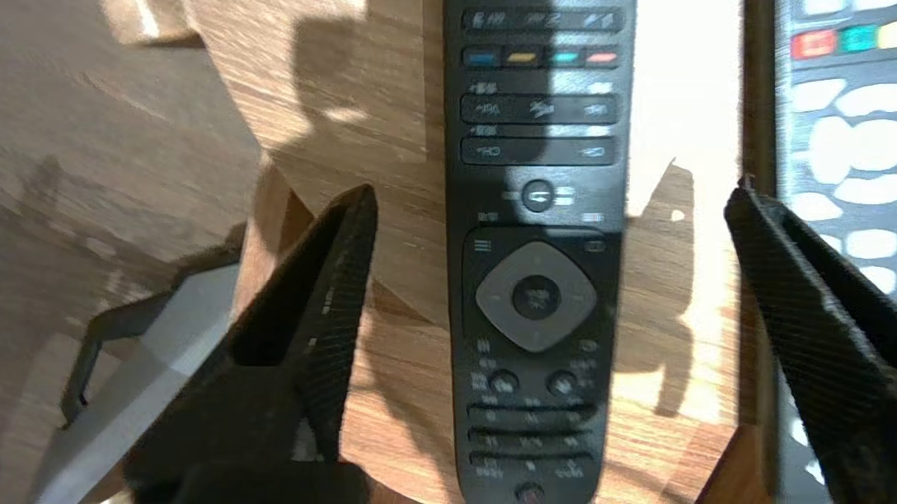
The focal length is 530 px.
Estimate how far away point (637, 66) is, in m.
0.154
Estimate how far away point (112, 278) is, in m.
0.874
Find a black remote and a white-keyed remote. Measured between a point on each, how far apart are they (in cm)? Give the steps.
Black remote: pixel (537, 240), depth ≈ 13.0 cm
White-keyed remote: pixel (871, 117), depth ≈ 14.1 cm
Difference in the image plane ≈ 9.7 cm
Depth difference = 14.1 - 13.0 = 1.1 cm
Distance = √(difference in the image plane² + depth difference²) = √(9.7² + 1.1²) = 9.8 cm
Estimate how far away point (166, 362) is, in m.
0.567
